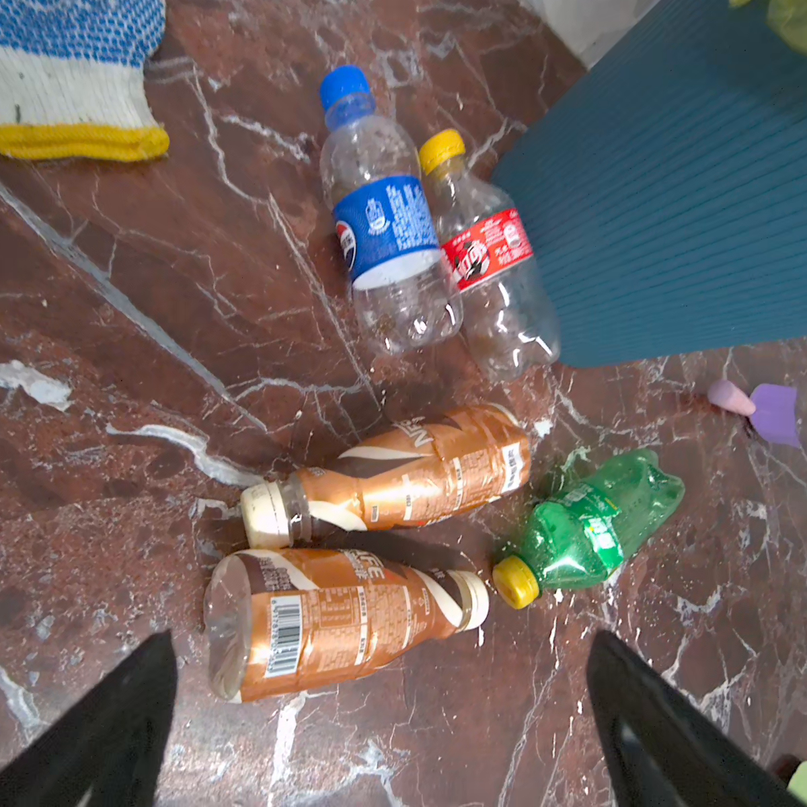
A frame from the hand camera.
Which way do you tap the green bottle located at (592, 525), right or left in this view, to close the gap between it and the blue-labelled bottle located at (403, 284)? Left
From the wrist camera's view, if the gripper slides left, is it moving away from or toward the green bottle located at (592, 525)? Away from
To carry something from the blue-dotted glove over to the blue-labelled bottle located at (403, 284), which direction in the camera image does the arm travel, left or right? Right
If this photo were printed on thin paper and viewed from the printed side, on which side would the blue-dotted glove be: left or right? Left
